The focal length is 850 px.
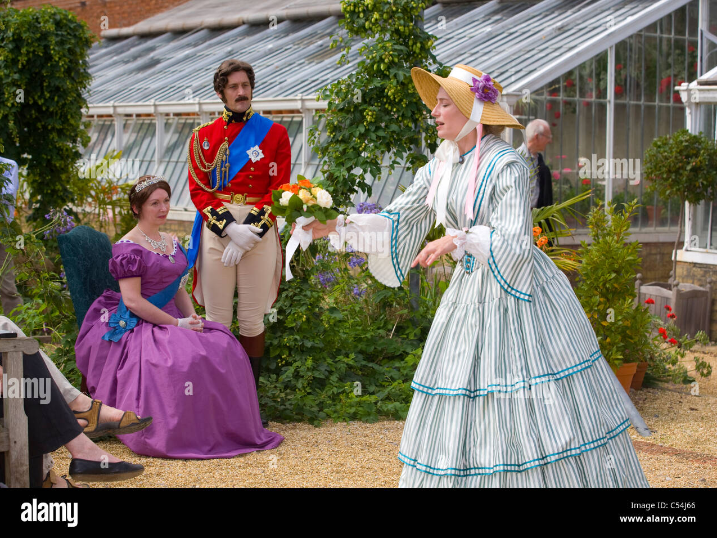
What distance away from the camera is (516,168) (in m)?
2.99

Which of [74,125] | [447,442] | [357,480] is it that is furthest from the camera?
[74,125]

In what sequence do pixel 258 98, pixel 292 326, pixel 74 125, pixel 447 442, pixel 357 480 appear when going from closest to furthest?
pixel 447 442 < pixel 357 480 < pixel 292 326 < pixel 74 125 < pixel 258 98

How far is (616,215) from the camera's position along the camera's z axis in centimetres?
561

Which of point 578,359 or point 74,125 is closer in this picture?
point 578,359

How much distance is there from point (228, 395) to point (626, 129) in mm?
6842

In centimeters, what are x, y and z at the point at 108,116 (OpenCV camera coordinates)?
(-386, -236, 1307)

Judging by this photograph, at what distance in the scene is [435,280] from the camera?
6.43 meters

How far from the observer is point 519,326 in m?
2.97

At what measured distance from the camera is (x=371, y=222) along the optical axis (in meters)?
3.28

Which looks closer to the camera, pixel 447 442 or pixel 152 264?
pixel 447 442

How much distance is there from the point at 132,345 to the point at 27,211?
19.8 feet

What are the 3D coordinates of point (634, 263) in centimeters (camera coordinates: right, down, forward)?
(180, -3, 551)

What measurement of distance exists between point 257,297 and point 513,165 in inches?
83.0

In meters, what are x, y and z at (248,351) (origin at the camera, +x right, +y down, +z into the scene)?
(-0.63, 0.47, 4.83)

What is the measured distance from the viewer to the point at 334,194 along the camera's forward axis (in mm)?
5637

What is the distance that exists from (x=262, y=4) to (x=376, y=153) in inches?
435

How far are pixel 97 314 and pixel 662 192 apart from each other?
226 inches

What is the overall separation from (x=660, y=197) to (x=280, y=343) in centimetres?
486

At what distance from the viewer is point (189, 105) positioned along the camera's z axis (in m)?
11.2

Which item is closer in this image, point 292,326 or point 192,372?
point 192,372

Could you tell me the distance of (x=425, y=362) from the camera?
3.06m
